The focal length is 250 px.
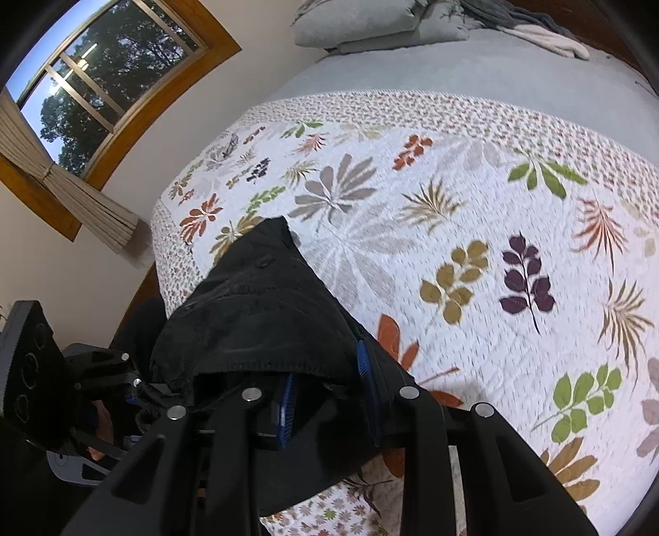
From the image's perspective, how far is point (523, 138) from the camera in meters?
0.27

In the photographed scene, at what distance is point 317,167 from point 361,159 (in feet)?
0.33

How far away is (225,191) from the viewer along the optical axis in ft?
2.04

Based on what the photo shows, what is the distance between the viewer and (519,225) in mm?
224

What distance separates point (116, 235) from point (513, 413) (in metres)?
1.80

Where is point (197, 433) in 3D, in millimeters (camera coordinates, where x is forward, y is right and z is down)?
(63, -42, 49)

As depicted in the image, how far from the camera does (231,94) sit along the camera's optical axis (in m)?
1.31

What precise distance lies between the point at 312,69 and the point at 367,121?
0.87m

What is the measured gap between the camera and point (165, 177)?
4.379ft

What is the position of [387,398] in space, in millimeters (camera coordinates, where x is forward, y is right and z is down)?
(75, 19, 38)

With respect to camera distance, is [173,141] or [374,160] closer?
[374,160]

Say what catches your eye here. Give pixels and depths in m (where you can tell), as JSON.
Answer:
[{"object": "quilt", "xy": [453, 231], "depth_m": 0.267}, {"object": "curtain", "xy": [67, 184]}]

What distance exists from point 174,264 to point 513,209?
70.4 centimetres

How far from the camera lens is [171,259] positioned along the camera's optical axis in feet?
1.93

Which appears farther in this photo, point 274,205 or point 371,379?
point 274,205

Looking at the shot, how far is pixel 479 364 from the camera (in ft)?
0.62

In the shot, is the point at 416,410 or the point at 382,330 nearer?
the point at 416,410

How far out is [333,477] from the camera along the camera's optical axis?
17.5 cm
